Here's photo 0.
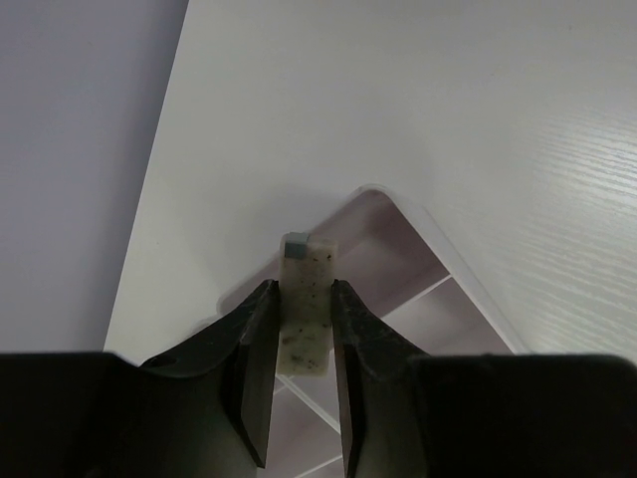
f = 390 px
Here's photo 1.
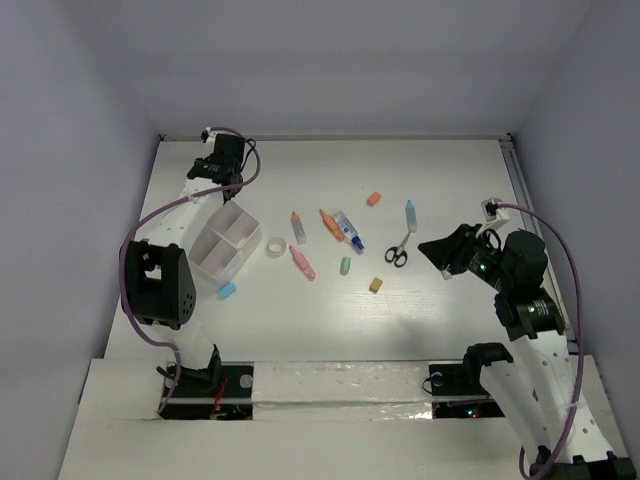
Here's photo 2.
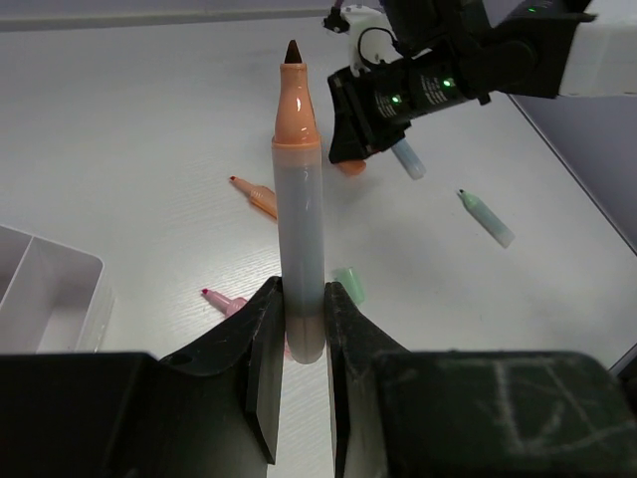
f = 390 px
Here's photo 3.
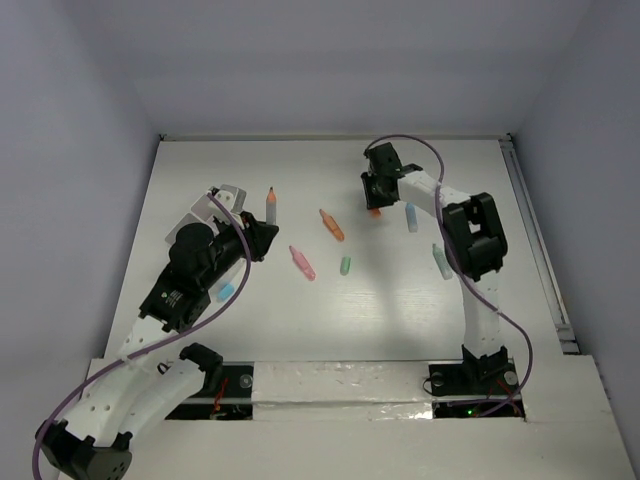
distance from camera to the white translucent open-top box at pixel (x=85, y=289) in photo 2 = 35 cm
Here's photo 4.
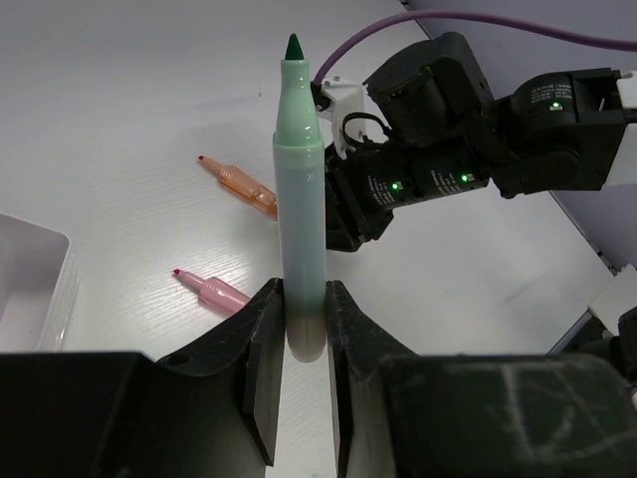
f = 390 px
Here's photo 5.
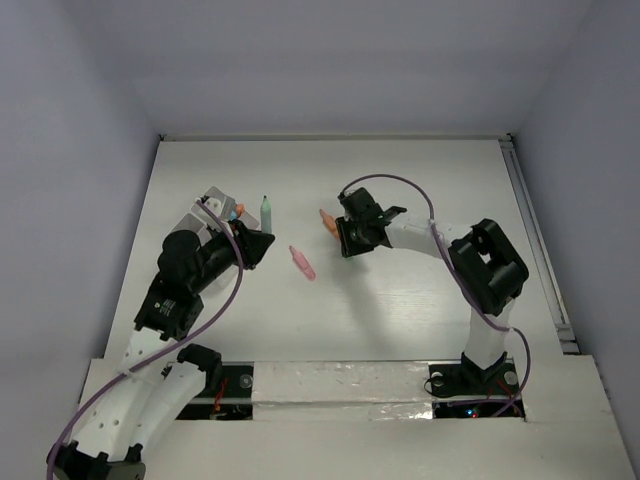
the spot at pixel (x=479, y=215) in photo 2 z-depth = 56 cm
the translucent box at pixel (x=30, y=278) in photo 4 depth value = 32 cm
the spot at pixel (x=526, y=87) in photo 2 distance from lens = 31 cm
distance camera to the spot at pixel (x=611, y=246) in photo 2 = 64 cm
